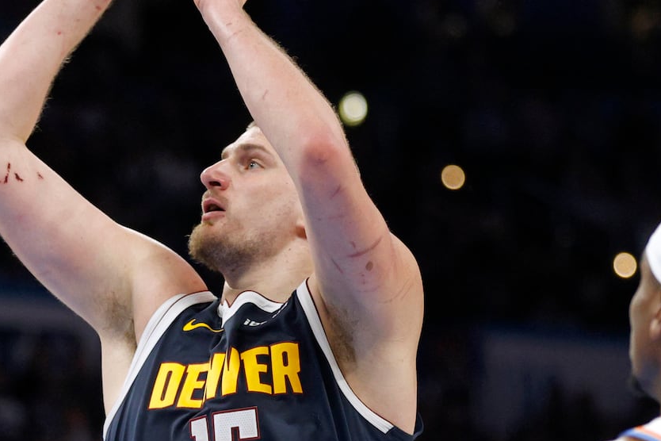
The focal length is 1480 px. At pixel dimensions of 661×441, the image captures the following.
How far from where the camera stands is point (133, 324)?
3.49 metres

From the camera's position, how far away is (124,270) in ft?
11.6

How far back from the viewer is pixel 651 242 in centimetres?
265

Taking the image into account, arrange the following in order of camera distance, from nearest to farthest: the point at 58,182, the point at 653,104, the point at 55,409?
the point at 58,182 → the point at 55,409 → the point at 653,104

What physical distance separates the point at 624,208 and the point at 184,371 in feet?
46.5

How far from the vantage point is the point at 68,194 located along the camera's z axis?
3.57 m

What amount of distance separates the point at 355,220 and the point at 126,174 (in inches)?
436

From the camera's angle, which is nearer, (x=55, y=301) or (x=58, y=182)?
(x=58, y=182)

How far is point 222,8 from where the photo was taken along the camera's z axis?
3186mm

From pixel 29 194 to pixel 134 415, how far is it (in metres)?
0.61

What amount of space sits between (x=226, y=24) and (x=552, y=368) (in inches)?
483

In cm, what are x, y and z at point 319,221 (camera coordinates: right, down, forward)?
(-2, 0, 299)

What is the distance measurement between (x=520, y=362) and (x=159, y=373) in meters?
11.8

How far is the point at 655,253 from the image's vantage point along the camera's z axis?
2628 millimetres

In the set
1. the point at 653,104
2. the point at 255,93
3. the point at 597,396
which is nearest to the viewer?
the point at 255,93

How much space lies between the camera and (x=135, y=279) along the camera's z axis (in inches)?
139

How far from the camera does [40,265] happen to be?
11.5 ft

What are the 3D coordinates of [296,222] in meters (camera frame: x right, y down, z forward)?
(-0.08, 0.00, 3.52)

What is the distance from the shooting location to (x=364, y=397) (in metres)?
3.16

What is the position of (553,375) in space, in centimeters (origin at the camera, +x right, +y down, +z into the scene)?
(227, 157, 1497)

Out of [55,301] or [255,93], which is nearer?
[255,93]

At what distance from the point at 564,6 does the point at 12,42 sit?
17416mm
